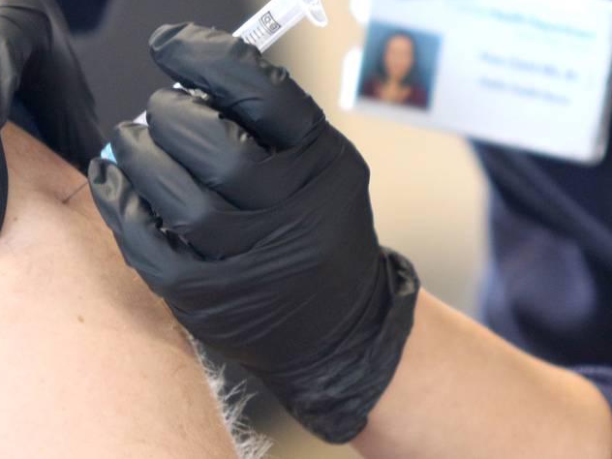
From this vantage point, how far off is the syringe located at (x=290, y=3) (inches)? around 18.7in
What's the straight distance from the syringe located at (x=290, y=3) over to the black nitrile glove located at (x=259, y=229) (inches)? around 3.0in
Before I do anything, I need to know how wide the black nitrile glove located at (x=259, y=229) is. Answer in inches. around 3.2in
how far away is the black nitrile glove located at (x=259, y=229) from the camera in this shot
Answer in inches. around 18.7in
